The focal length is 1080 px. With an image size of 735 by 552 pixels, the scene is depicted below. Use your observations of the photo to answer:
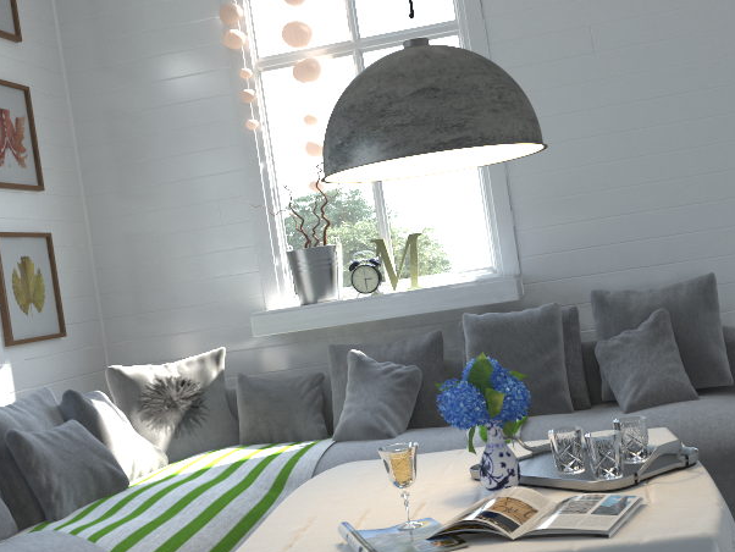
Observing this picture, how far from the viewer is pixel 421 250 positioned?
614 centimetres

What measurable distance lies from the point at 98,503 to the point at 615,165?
10.4 feet

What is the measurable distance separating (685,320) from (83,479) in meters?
2.90

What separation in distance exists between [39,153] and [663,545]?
190 inches

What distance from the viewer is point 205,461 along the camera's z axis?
529 centimetres

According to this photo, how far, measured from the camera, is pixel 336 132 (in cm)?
271

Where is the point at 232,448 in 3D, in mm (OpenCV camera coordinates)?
(-694, 890, 5598)

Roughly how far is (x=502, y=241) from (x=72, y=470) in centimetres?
261

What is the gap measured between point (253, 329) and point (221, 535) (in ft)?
6.39

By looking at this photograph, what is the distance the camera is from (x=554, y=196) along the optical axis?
19.3 ft

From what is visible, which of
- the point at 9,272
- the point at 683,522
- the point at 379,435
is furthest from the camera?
the point at 9,272

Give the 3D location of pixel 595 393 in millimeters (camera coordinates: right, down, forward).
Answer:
(1152, 596, 5433)

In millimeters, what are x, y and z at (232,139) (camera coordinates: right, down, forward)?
(-779, -787, 6301)

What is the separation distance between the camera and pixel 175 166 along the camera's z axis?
6.39 m

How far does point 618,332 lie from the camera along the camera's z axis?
534 cm

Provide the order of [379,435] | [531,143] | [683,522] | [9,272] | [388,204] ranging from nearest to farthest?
1. [683,522]
2. [531,143]
3. [379,435]
4. [9,272]
5. [388,204]

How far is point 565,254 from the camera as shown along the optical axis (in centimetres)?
588

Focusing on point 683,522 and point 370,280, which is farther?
point 370,280

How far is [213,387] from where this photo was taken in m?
5.90

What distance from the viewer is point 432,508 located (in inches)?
109

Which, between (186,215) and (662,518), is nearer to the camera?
(662,518)

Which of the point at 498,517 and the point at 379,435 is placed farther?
the point at 379,435

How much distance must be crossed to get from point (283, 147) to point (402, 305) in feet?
4.05
